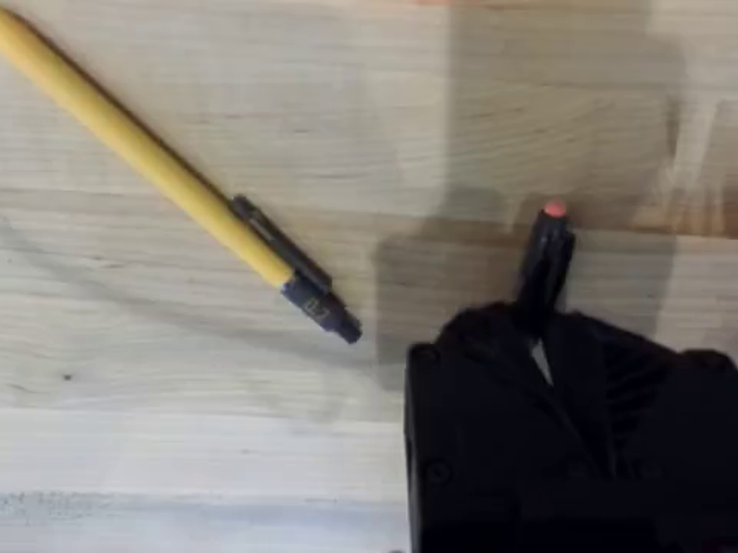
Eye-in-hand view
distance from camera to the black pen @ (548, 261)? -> ~19.6 cm
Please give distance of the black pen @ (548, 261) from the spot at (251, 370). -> ~11.9 cm
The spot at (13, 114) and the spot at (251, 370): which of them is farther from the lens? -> The spot at (251, 370)
